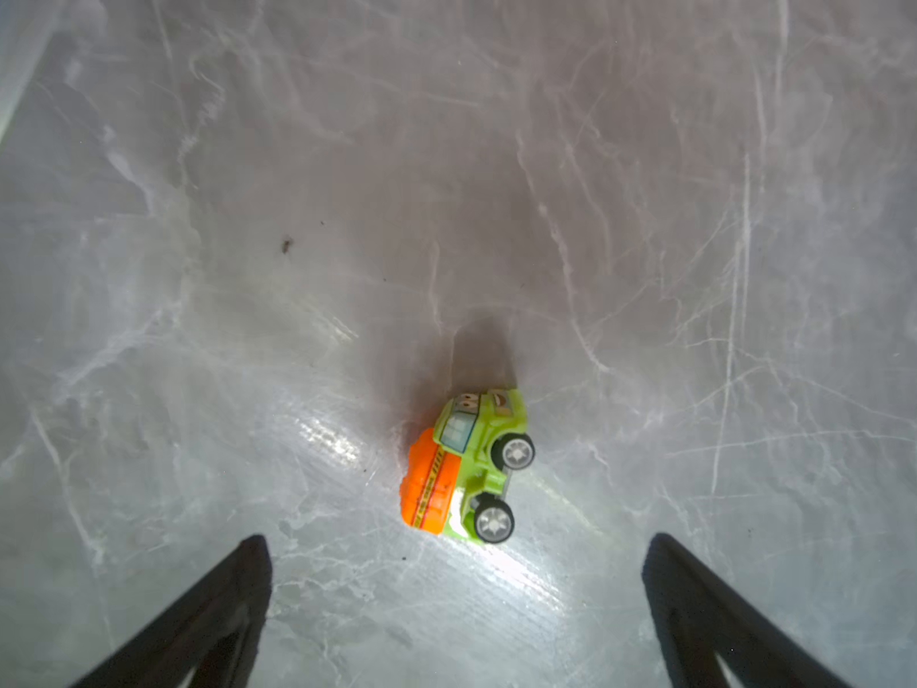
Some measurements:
Question: Is the green-and-orange car within a radius of 2 cm around the gripper fingertips? Reply YES or NO.
Answer: NO

